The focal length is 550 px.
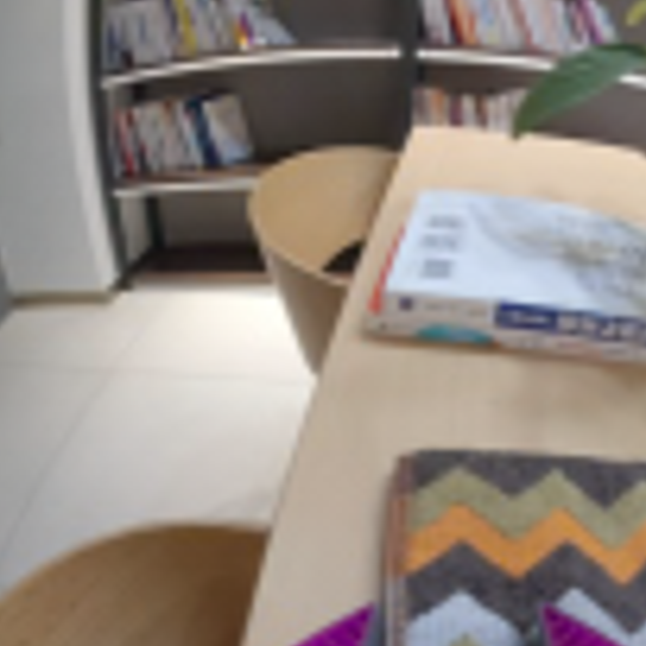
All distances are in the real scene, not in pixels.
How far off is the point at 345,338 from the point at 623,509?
0.201 metres

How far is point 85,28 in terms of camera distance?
156.6cm

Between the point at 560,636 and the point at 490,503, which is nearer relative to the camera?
the point at 560,636

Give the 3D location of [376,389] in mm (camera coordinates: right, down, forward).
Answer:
(30, 37, 308)

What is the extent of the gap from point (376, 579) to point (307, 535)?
39mm

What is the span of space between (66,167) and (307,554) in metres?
1.948

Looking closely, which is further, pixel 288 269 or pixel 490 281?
pixel 288 269

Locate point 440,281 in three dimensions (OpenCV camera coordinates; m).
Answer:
(0.071, -0.026, 0.336)

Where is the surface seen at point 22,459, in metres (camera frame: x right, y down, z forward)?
(-0.887, 0.342, 1.380)

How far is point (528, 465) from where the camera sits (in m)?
0.231

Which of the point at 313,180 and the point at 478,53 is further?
the point at 478,53

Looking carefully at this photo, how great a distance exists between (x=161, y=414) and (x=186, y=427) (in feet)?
0.334

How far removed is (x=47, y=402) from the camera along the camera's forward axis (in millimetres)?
1591

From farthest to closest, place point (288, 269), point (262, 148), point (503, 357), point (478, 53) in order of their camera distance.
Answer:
point (262, 148) → point (478, 53) → point (288, 269) → point (503, 357)

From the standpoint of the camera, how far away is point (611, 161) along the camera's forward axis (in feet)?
2.340

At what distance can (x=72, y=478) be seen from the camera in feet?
4.295

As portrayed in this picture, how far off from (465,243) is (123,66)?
1.856 m

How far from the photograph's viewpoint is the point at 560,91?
351 mm

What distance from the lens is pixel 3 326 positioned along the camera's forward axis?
205.6cm

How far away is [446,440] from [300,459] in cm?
7.4

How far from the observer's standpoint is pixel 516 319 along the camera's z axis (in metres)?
0.316

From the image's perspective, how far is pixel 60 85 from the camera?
5.315 feet

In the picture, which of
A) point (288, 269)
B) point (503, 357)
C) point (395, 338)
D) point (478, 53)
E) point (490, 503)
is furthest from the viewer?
point (478, 53)
